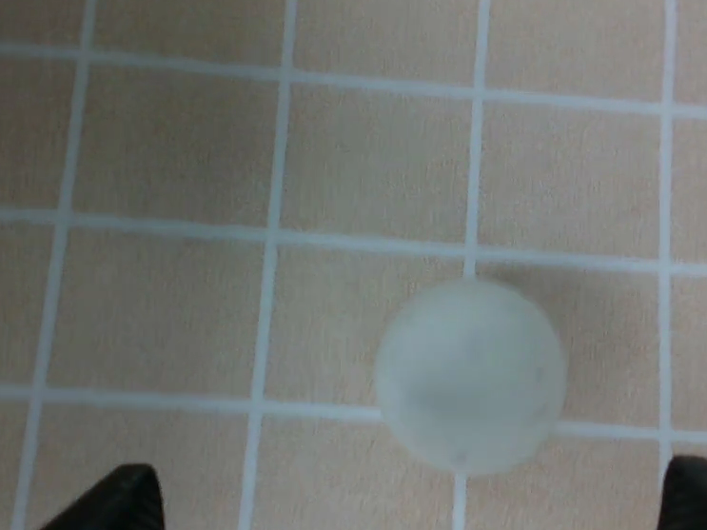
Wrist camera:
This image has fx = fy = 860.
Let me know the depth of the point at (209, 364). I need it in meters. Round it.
0.19 meters
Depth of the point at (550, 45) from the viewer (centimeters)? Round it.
22 centimeters
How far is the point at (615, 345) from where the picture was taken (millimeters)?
201 millimeters
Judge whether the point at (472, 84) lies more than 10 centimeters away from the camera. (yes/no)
yes
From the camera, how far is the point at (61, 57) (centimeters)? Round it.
21 centimeters
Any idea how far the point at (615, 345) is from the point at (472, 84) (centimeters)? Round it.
7 centimeters
